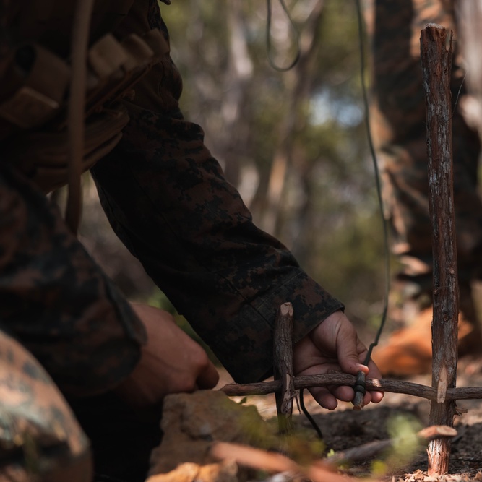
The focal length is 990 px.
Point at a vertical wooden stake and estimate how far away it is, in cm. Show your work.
Pixel: (285, 366)
Opposite edges: (285, 303), (285, 434)
Apparent span = 434 - 303 = 131 px
Physical span ≈ 14.9 cm
Depth = focal length × physical span / apparent span = 990 × 14.9 / 131 = 112.6 cm
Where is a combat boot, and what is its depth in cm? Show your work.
Pixel: (419, 342)
Opposite edges: (377, 363), (477, 320)
Apparent span = √((477 - 377)² + (363 - 320)²) = 109 px
Physical span ≈ 19.0 cm
Depth = focal length × physical span / apparent span = 990 × 19.0 / 109 = 172.6 cm
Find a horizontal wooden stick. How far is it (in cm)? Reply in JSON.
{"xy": [350, 381], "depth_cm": 112.5}
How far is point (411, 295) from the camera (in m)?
1.838
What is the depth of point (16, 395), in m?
0.885
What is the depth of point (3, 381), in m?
0.885
